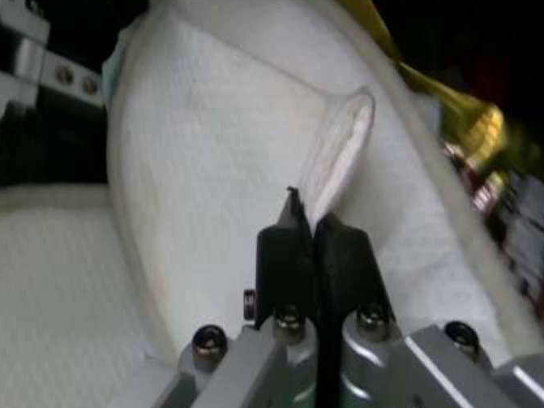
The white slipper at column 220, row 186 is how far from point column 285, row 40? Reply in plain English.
About 0.051 metres, straight-line.

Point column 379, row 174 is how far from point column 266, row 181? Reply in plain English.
About 0.041 metres, straight-line.

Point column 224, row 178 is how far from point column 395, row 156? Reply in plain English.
About 0.064 metres, straight-line.

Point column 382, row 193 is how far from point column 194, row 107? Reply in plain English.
About 0.077 metres, straight-line.

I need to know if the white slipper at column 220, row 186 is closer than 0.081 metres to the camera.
no

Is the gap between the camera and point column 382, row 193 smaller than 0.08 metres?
no

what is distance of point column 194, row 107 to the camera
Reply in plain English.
Depth: 0.159 metres.

